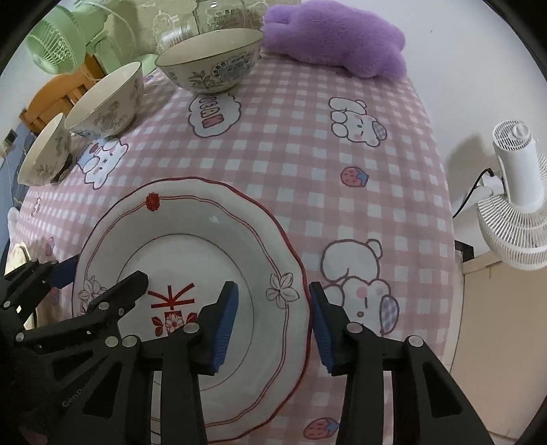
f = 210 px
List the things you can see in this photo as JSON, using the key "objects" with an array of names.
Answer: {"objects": ["large white plate with red rim", "patterned bowls", "green fan", "white fan", "purple plush object", "checked tablecloth with bunny print", "wooden chair", "black gripper fingers"]}
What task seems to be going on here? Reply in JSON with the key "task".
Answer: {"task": "handling a large decorated plate on a table with black grippers"}
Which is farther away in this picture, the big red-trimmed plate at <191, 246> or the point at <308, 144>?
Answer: The point at <308, 144>.
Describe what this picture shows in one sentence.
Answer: Black gripper fingers are at a large white plate with a red rim on a table with a pink checked, bunny-print tablecloth, with bowls, fans and a purple plush object around it.
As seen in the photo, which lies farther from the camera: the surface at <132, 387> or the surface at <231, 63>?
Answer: The surface at <231, 63>.
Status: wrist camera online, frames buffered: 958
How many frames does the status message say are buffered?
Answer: 958 frames
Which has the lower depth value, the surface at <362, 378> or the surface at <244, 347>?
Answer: The surface at <362, 378>.
